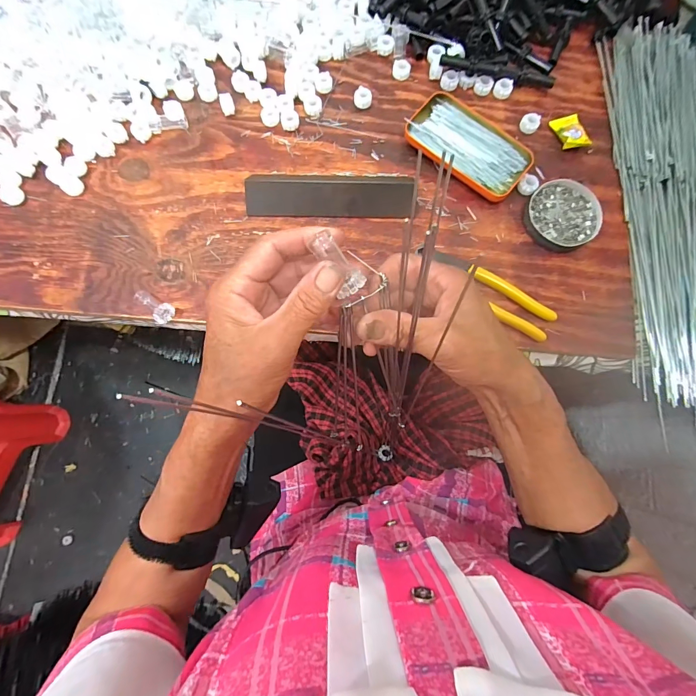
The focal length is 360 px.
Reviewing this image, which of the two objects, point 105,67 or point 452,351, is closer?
point 452,351

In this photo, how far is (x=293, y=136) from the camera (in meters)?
0.448

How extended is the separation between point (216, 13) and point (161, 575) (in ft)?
2.016

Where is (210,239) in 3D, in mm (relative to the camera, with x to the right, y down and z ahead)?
(-159, -126, 421)

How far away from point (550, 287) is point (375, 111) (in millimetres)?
304

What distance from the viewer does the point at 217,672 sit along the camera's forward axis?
0.194 meters

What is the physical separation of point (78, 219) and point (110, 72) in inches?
7.31

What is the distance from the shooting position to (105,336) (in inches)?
44.99

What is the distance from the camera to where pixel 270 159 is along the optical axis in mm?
441

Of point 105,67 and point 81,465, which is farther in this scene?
point 81,465

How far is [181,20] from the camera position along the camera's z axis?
1.435ft

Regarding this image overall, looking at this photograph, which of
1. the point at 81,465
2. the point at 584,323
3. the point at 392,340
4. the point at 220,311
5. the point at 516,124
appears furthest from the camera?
the point at 81,465

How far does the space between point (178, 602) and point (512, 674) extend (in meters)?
0.241

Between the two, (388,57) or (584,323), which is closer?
(584,323)

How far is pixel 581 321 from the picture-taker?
1.334 feet

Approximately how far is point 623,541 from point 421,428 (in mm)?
256

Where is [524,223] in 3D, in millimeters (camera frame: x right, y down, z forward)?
(206, -145, 425)

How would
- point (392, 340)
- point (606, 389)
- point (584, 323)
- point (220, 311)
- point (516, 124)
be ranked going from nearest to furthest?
point (220, 311), point (392, 340), point (584, 323), point (516, 124), point (606, 389)

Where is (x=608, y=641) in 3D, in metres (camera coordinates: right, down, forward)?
(0.142, 0.160, 0.199)

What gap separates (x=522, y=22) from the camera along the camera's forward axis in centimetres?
44.9

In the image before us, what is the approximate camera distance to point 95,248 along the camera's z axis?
0.419 m

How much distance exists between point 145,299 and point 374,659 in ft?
1.255

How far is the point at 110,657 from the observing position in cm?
21.9
